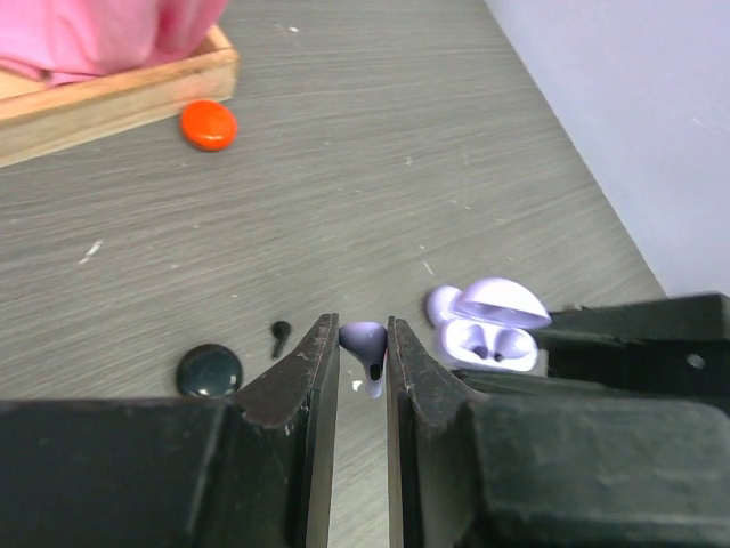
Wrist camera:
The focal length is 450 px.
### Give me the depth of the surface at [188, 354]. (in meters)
0.331 meters

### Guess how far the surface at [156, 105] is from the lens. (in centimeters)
39.1 centimeters

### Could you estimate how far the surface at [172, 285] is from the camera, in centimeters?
36.0 centimeters

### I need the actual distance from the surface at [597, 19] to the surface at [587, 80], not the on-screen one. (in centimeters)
8.2 centimeters

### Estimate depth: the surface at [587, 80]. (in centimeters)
68.6 centimeters

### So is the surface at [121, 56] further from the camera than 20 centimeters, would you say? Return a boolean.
true

